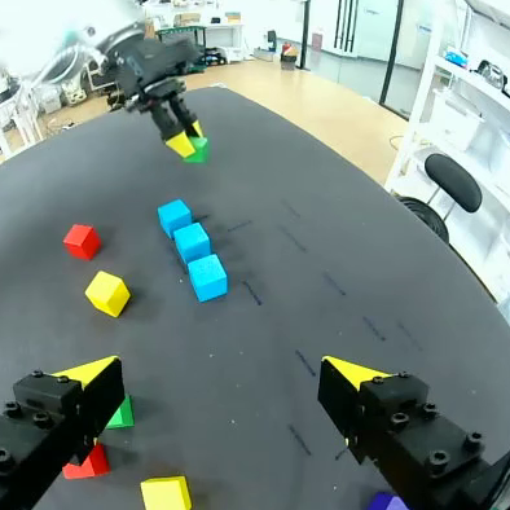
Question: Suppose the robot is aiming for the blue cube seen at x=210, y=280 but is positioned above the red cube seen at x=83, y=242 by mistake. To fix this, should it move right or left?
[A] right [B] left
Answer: [A] right

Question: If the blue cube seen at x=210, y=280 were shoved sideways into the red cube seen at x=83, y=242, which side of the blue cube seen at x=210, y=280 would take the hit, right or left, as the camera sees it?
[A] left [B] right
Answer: [A] left

